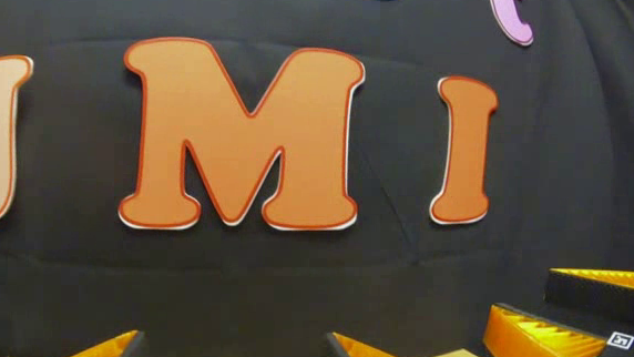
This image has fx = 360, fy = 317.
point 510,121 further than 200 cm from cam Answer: No
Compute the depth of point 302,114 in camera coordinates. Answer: 55.3 cm
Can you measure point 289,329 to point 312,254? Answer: 17.2 cm
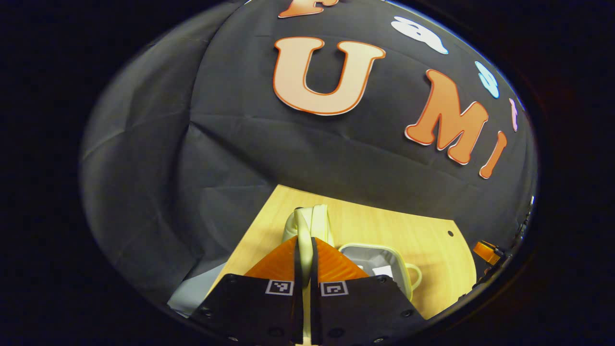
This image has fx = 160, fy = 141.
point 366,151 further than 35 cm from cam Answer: Yes
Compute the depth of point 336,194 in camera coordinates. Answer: 70.1 cm
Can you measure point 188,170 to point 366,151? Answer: 75.3 cm
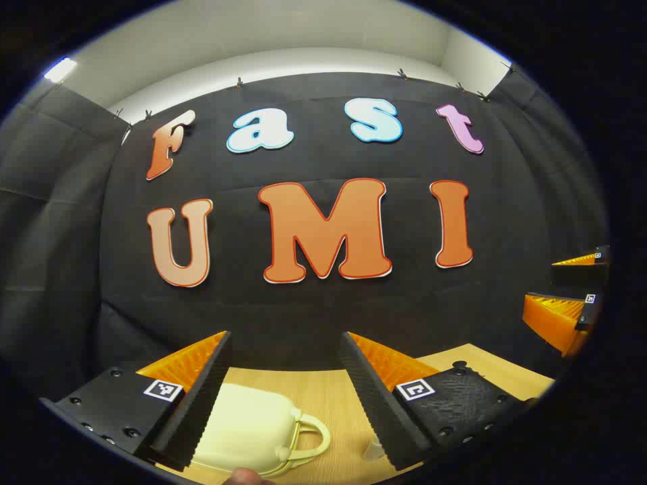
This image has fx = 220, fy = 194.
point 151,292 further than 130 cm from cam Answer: No
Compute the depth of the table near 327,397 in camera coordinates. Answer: 45.3 cm
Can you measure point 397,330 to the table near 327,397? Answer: 33.4 cm
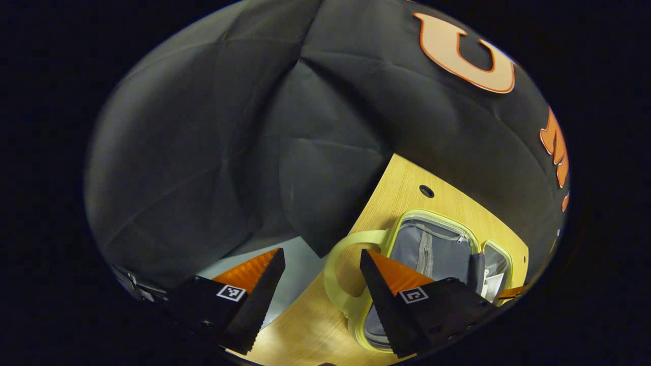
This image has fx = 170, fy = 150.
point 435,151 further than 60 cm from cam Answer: No
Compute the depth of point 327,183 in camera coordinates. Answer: 65.9 cm
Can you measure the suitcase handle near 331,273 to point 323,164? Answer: 48.0 cm
